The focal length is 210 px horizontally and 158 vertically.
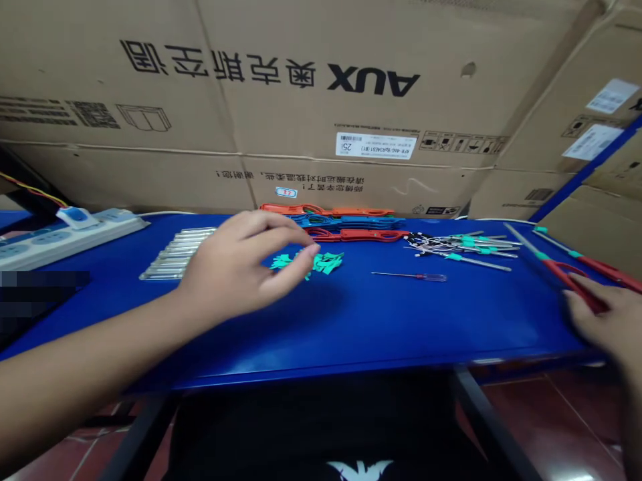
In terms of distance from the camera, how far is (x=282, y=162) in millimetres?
415

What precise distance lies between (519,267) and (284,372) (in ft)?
1.50

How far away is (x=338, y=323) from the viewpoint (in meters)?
0.28

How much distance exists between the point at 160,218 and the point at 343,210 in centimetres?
38.5

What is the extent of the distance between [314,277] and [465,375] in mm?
349

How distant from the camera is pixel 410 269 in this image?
14.24 inches

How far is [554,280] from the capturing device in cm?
34.6

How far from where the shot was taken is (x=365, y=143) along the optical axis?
1.227 ft

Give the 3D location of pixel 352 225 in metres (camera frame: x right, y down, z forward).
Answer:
(0.070, -0.043, 0.459)

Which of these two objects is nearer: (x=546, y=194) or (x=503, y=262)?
(x=503, y=262)

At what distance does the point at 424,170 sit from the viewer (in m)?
0.41

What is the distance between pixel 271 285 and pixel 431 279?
0.28 metres

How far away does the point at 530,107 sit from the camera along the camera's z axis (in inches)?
12.87

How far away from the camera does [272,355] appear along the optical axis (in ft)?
0.84

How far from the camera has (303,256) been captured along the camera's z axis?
7.81 inches

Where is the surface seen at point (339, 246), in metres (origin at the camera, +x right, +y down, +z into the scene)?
(0.039, 0.016, 0.418)

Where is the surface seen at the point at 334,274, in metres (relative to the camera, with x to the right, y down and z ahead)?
(0.025, 0.075, 0.358)

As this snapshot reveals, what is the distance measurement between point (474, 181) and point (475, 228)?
17.7 centimetres

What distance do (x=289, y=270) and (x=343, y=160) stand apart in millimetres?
326

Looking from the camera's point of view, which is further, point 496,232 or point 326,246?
point 496,232
